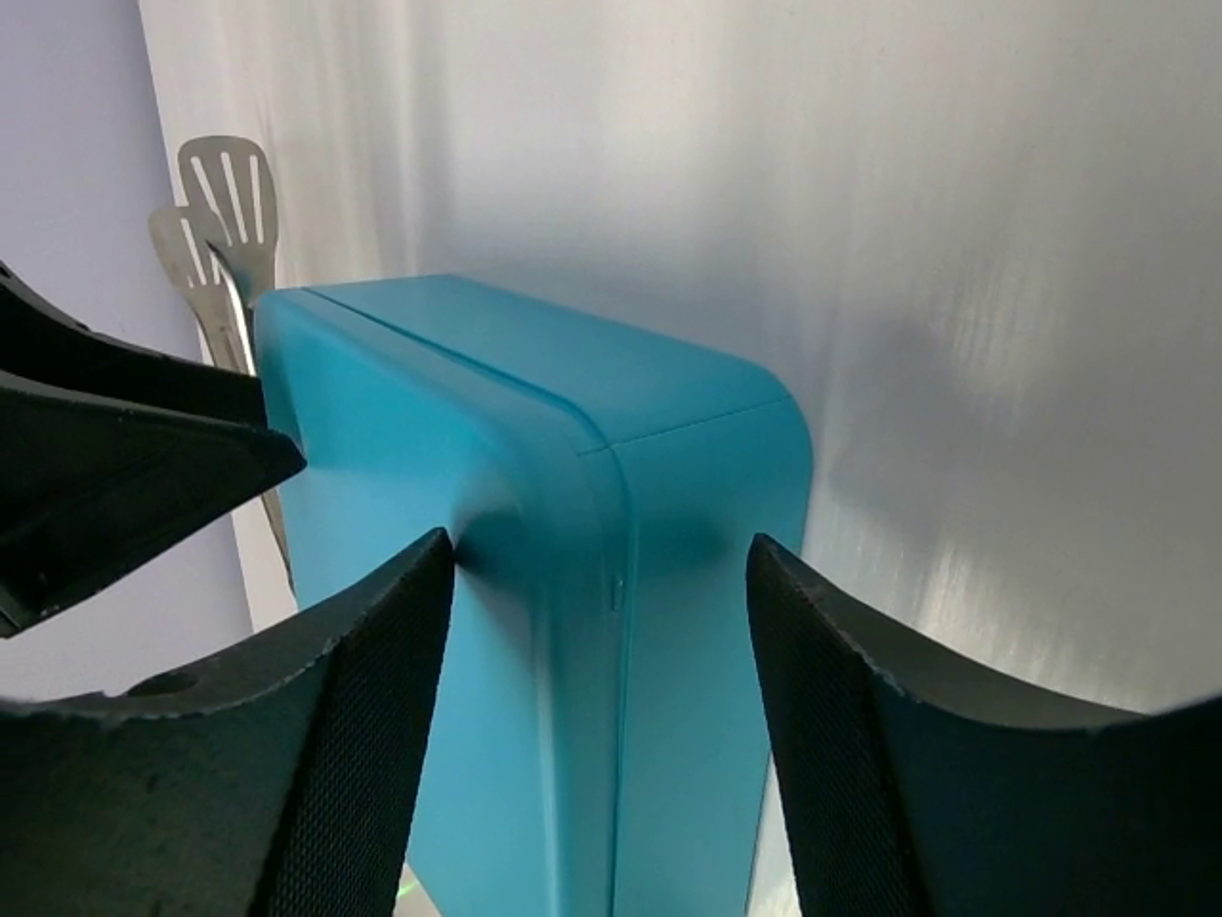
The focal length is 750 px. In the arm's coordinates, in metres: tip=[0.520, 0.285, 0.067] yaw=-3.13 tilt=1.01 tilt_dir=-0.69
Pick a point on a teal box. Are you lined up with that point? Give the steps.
Teal box: pixel (600, 463)
Going straight down, the gripper lands at: (599, 547)
Error right in the picture ≈ 0.012 m
Error up in the picture ≈ 0.023 m
Picture right, in the arm's axes = (cos(yaw), sin(yaw)) = (cos(-3.13), sin(-3.13)) = (-1.000, -0.012)
Picture up, in the arm's axes = (-sin(yaw), cos(yaw)) = (0.012, -1.000)
Move = error right * picture right + error up * picture up = 0.012 * (-1.000, -0.012) + 0.023 * (0.012, -1.000) = (-0.012, -0.023) m
New position = tip + move = (0.520, 0.285) + (-0.012, -0.023) = (0.508, 0.262) m
Length of the move = sqrt((-0.012)^2 + (-0.023)^2) = 0.026 m
Lined up (within 0.02 m)? 0.026 >= 0.02, so no
